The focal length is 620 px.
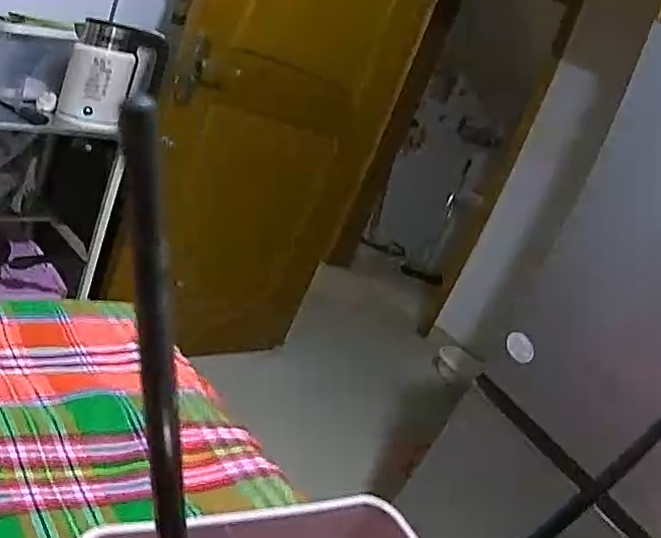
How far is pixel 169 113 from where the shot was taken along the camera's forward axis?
1.445m

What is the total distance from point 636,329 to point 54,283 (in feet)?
4.058

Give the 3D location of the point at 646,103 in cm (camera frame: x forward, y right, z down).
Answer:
(96.1, 56.4, -31.1)

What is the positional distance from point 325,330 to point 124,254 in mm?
1247

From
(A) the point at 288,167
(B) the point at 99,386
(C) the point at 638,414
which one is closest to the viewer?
(B) the point at 99,386

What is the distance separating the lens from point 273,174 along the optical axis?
181.1cm

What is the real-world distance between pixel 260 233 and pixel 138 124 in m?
1.846

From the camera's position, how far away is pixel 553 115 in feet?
9.023

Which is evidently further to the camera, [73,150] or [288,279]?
[288,279]

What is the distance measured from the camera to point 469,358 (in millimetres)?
2932

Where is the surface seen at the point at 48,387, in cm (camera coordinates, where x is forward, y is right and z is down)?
(44.0, -21.9, 8.9)

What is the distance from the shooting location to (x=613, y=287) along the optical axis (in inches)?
39.08

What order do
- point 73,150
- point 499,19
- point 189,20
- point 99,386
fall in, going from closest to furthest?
point 99,386
point 189,20
point 73,150
point 499,19

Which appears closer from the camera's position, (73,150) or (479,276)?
(73,150)

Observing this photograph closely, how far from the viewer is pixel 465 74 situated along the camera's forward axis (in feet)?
11.868

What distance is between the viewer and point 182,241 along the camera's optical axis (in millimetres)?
1676

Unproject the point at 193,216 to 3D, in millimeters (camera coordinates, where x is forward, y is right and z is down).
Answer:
(1656, -367, -147)

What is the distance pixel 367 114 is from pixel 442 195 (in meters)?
2.132

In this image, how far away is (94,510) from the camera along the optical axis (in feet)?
1.136

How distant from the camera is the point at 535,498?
103.2 cm

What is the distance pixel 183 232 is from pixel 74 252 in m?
0.314

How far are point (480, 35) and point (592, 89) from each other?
96.6 cm

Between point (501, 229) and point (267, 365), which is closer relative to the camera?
point (267, 365)
